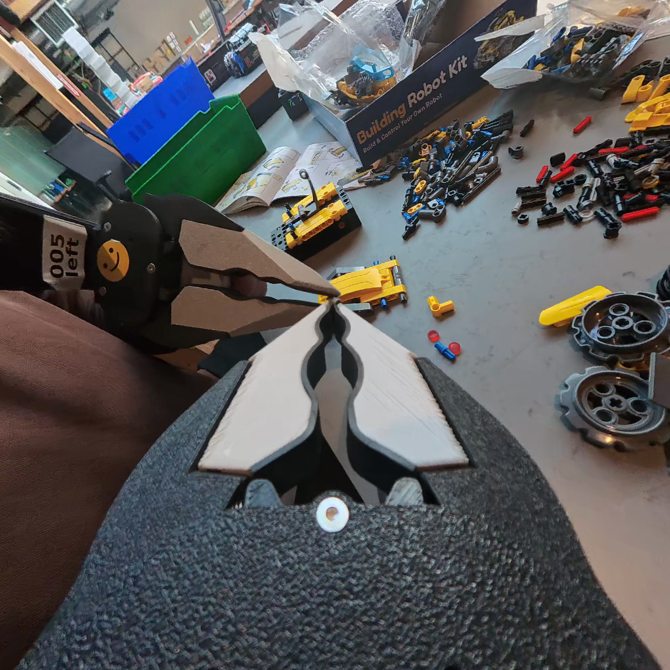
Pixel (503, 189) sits 246 mm from the camera.
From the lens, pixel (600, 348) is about 147 mm away.
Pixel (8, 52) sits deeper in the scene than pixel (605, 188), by 3026 mm.
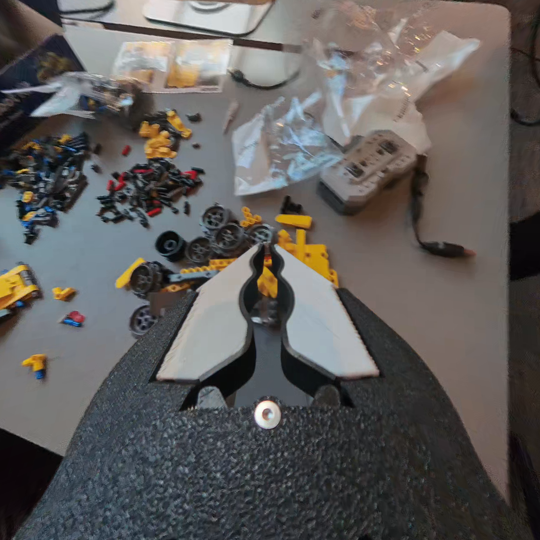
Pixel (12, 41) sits 411 mm from the camera.
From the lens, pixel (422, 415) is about 56 mm away.
